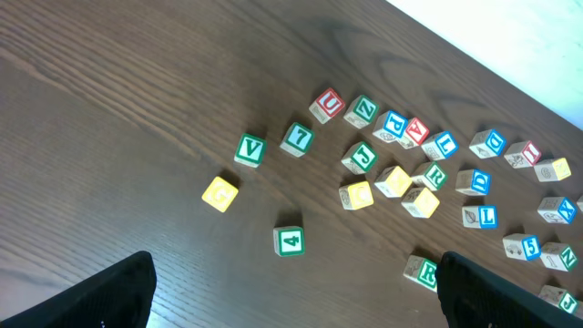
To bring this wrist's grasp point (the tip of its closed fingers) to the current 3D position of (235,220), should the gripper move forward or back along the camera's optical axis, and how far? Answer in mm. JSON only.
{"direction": "forward", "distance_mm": 266}

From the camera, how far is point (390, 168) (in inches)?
15.89

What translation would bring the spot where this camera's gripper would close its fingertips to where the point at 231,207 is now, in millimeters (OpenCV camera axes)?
(-75, 19, 267)

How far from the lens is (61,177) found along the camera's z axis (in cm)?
32.3

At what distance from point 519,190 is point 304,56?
1.327 feet

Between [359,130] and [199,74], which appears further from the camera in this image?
[359,130]

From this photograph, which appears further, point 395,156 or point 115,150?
point 395,156

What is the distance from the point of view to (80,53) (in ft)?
1.131

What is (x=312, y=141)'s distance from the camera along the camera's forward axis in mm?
399

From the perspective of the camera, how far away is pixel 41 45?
0.336 metres

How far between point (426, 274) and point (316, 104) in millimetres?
261

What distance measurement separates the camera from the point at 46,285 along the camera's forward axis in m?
0.307

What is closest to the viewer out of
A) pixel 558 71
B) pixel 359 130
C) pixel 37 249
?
pixel 37 249

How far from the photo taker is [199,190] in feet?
1.168

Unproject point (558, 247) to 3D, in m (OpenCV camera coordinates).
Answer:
(0.406, 0.127, 0.448)

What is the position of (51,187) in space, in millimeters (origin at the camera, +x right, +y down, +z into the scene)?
(-265, 25, 320)

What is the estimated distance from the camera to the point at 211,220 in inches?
13.98

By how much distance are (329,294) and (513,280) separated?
299mm

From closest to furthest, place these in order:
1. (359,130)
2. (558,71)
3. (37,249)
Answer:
(37,249), (359,130), (558,71)

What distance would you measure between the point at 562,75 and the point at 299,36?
40.8cm

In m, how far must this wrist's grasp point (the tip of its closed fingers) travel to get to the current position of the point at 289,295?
0.299

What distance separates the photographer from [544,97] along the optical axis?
0.501m

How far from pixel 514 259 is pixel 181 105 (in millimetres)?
534

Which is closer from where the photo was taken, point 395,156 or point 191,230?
point 191,230

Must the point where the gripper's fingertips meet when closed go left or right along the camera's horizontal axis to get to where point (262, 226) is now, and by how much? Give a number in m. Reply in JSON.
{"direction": "left", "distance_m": 0.037}

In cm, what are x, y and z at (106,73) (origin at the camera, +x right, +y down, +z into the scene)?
(-22.3, -10.8, 34.8)

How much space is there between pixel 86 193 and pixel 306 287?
279mm
